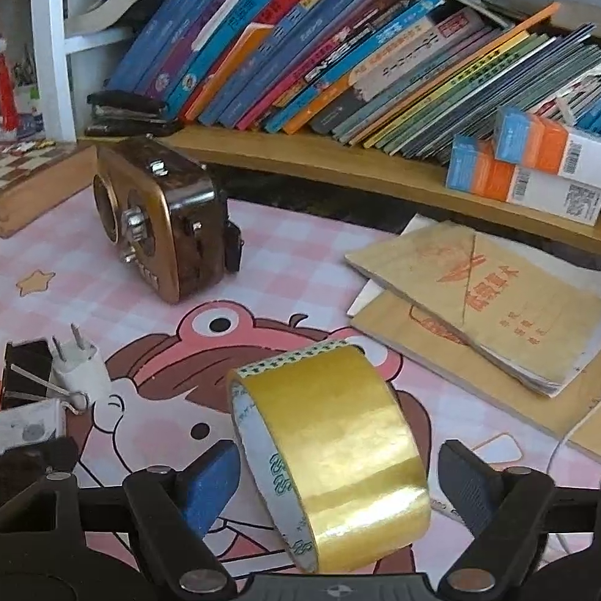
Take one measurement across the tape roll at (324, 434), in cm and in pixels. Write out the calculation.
Physical size ≈ 7.9 cm
Opposite edges: (285, 353), (379, 558)
Size in pixels = √((379 − 285)² + (558 − 353)²) = 226 px
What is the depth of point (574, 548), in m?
0.17
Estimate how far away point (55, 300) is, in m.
0.29
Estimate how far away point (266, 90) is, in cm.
43.6
